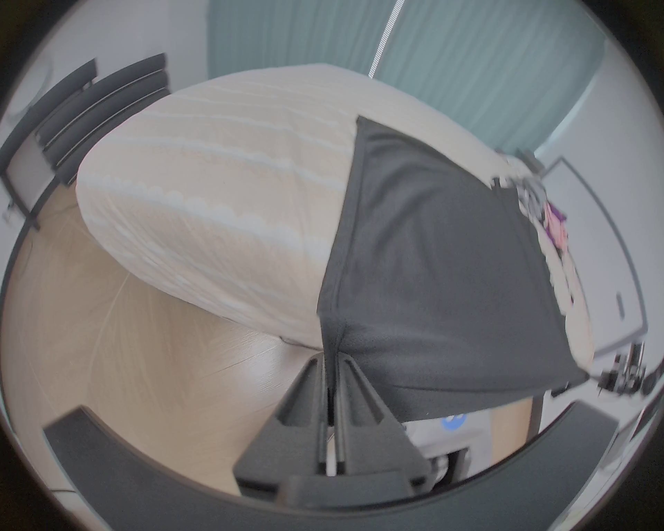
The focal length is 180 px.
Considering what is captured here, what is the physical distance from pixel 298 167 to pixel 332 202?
5.6 centimetres

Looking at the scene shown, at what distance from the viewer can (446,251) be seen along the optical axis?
0.557ft

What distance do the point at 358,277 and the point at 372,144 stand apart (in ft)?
0.724

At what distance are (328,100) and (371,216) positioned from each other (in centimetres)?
34.0

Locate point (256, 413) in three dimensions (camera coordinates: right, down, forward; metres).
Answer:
(-0.203, 0.403, 0.380)

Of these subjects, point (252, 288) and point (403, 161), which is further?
point (403, 161)

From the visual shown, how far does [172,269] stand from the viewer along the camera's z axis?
0.196 m

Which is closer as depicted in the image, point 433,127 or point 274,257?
point 274,257

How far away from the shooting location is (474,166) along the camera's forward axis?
39.7 cm

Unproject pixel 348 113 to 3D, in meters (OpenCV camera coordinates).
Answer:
(0.034, -0.303, 0.290)

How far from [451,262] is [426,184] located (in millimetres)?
132

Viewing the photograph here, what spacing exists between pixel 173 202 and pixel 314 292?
0.161 meters

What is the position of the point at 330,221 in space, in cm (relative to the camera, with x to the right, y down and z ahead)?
(-0.1, -3.9, 15.6)

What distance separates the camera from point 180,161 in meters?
0.138

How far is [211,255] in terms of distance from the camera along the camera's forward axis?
154mm

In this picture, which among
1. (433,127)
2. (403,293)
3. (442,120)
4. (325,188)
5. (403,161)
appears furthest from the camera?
(442,120)

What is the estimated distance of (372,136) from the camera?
24.9 cm

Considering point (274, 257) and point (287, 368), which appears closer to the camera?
point (274, 257)

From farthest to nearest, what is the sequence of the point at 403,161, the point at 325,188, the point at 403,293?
the point at 403,161 > the point at 325,188 > the point at 403,293

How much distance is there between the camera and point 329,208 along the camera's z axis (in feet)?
0.529

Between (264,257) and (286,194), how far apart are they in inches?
2.35

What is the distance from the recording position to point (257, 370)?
0.432 metres
